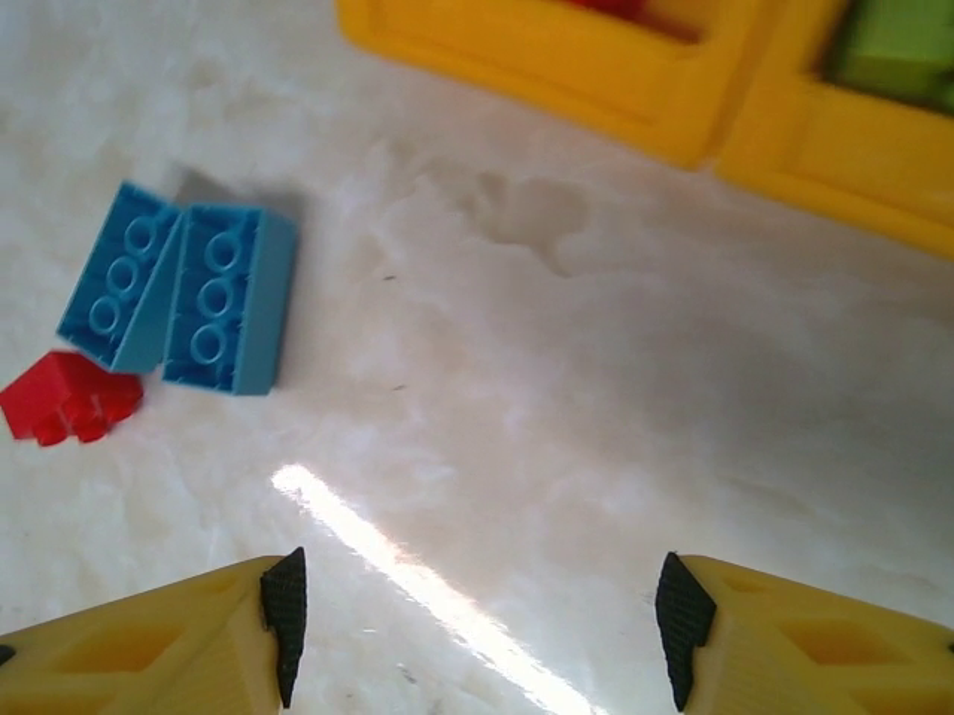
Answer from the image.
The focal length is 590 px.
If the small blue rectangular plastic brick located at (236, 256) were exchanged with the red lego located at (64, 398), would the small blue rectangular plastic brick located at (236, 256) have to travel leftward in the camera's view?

yes

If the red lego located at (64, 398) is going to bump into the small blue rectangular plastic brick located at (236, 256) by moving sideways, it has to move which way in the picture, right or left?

right

